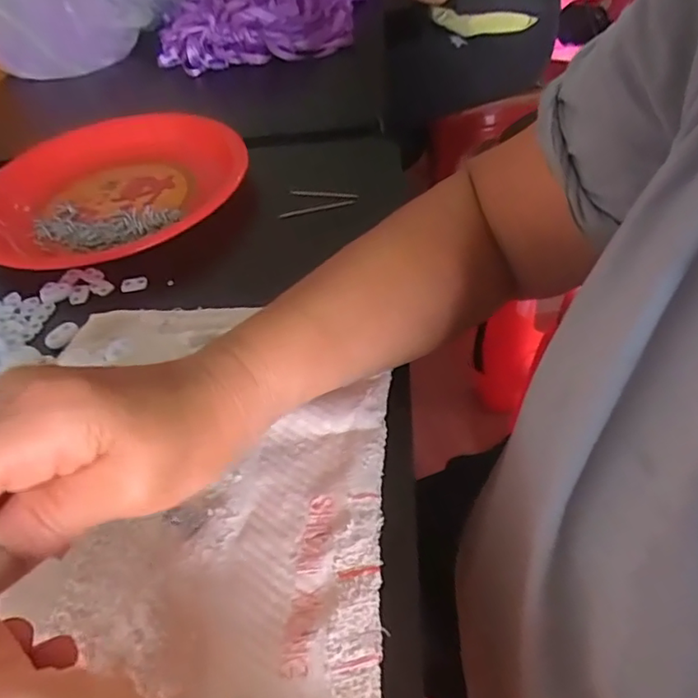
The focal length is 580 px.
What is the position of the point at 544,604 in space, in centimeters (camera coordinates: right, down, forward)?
(7.8, 10.2, 23.3)

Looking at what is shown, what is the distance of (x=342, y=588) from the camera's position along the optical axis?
0.834 ft

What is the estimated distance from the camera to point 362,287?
0.981 feet

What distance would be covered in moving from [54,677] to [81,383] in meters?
0.085

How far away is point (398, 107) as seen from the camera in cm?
110.2

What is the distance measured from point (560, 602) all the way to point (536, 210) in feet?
0.740

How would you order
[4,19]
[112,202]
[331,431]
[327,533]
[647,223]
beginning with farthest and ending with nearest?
[4,19]
[112,202]
[331,431]
[327,533]
[647,223]

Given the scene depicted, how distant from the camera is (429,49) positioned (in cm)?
111.5

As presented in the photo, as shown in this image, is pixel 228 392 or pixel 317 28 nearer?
pixel 228 392

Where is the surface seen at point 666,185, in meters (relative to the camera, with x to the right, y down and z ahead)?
(0.121, -0.062, 0.216)

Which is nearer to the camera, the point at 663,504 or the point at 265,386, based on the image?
the point at 663,504

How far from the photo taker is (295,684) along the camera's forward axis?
235mm

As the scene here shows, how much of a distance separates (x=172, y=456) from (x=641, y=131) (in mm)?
228

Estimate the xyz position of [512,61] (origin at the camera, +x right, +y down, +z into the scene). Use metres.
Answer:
(0.334, -0.587, 1.161)

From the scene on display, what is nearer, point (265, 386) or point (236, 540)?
point (265, 386)

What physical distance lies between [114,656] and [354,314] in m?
0.183

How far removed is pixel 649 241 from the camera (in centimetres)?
22.6

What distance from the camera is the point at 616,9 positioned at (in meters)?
1.929

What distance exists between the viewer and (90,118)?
0.783 meters

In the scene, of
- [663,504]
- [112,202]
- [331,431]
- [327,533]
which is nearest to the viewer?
[663,504]

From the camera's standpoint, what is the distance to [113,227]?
0.488 metres

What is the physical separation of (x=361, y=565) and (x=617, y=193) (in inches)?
8.02

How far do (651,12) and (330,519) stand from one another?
0.825 ft
